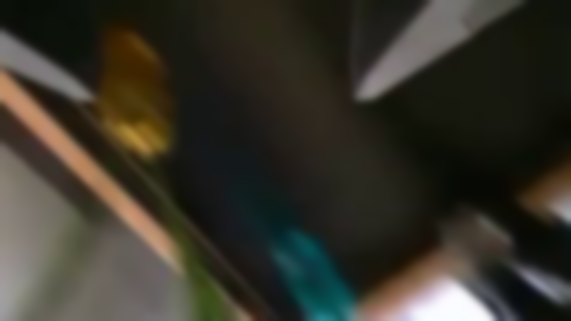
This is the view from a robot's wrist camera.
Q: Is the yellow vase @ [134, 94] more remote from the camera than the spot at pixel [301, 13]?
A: no
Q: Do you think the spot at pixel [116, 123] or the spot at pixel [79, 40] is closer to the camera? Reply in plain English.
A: Closer: the spot at pixel [79, 40]
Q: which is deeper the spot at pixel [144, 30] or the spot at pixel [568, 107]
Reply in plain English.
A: The spot at pixel [568, 107], it's more distant.
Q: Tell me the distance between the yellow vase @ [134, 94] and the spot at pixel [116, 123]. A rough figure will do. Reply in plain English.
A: I get 1 inch.
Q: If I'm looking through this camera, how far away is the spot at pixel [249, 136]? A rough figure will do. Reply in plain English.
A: Roughly 23 inches from the viewpoint.
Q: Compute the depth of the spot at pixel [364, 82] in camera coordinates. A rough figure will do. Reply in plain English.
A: The depth is 4 inches.
